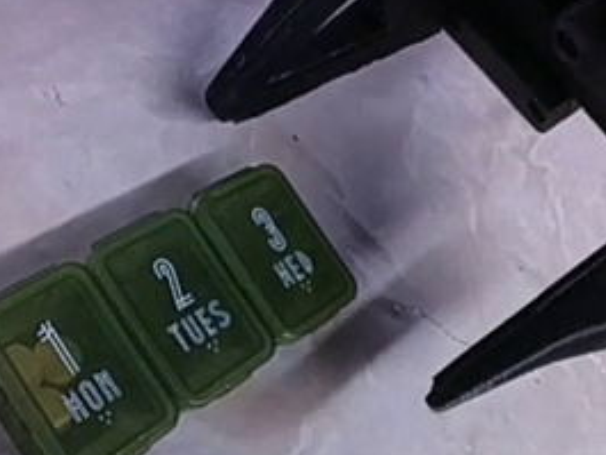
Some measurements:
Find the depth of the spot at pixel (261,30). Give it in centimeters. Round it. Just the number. 20
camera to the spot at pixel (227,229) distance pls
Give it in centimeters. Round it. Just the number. 18
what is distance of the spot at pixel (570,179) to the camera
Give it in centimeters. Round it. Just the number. 31
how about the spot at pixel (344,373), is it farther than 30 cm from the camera No
